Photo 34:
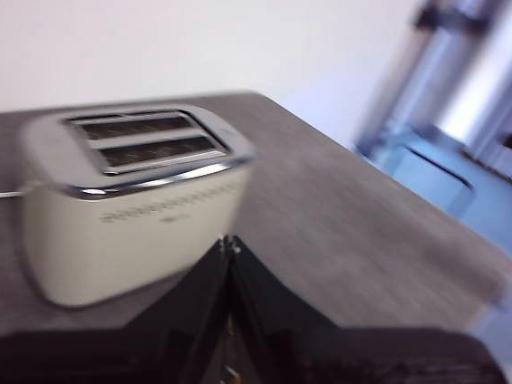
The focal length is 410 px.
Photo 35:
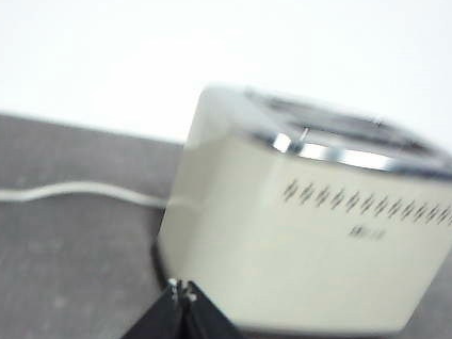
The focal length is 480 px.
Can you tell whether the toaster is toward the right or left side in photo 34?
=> left
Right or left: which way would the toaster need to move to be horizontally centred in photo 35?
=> left
